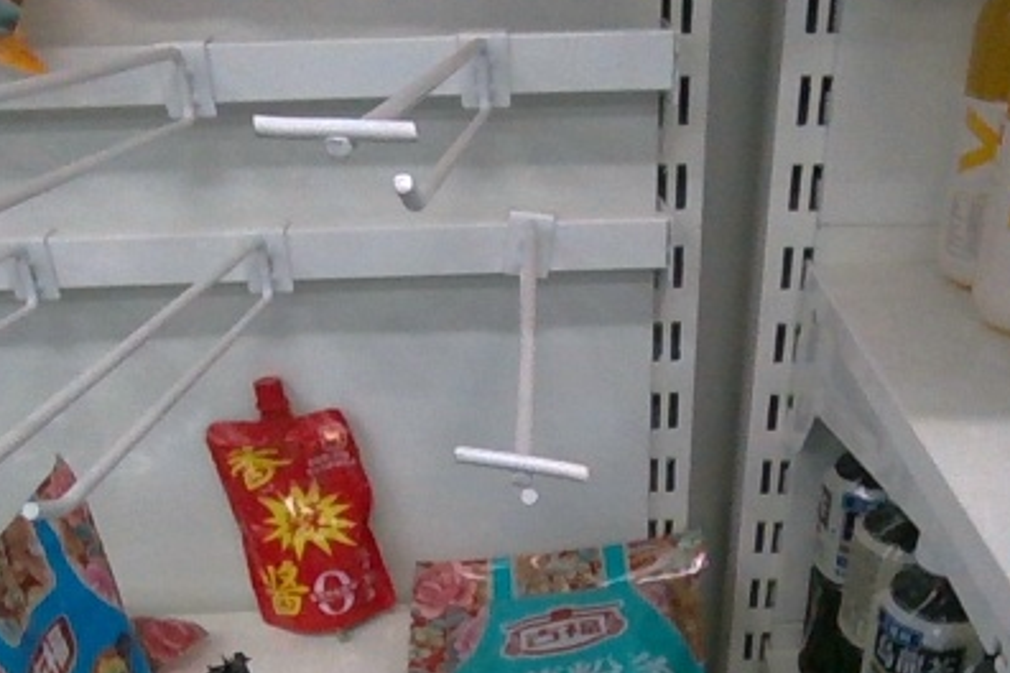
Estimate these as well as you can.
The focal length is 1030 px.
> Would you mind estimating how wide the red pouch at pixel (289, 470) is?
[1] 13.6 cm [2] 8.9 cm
[2] 8.9 cm
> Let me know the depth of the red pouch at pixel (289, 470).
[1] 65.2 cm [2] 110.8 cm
[1] 65.2 cm
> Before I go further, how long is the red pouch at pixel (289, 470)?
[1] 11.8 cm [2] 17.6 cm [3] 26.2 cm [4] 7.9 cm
[2] 17.6 cm
